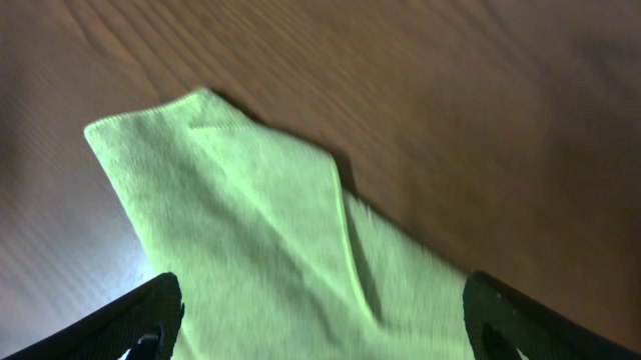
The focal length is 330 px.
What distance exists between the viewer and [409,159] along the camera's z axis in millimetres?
245

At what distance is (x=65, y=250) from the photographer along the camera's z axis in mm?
252

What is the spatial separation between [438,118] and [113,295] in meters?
0.283

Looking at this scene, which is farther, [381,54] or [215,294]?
[381,54]

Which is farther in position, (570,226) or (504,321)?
(570,226)

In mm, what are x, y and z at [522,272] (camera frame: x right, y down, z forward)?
(147, 68, 232)

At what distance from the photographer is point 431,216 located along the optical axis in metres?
0.239

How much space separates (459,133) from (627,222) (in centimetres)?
13.3

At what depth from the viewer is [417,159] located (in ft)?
0.802

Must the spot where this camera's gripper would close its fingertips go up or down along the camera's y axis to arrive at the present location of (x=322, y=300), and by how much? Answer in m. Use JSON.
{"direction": "down", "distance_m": 0.054}

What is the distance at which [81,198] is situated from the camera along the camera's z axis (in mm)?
256

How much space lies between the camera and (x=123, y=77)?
10.40 inches

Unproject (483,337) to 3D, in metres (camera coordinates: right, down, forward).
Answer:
(0.043, 0.041, 0.083)

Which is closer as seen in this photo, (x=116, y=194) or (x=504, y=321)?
(x=504, y=321)

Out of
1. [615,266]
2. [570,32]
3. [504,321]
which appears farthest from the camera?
[570,32]

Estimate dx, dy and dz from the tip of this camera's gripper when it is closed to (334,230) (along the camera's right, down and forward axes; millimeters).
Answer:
(12, 3, 145)

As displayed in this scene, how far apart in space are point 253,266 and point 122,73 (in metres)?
0.191

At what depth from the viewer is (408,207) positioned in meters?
0.241

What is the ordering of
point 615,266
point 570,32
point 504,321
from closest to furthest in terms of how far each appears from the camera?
point 504,321
point 615,266
point 570,32

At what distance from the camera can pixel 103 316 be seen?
0.068 metres

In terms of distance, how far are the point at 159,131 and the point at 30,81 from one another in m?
0.126

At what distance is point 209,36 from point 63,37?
4.97 inches

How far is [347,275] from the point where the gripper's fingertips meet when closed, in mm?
149

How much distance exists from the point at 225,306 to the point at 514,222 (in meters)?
0.219

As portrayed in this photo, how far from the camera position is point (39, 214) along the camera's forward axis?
0.840 ft

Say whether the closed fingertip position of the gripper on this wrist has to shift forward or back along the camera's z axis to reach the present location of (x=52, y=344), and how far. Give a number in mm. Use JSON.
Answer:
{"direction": "back", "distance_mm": 37}

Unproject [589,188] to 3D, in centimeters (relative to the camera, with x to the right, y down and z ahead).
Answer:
(19.9, 0.7, 23.6)
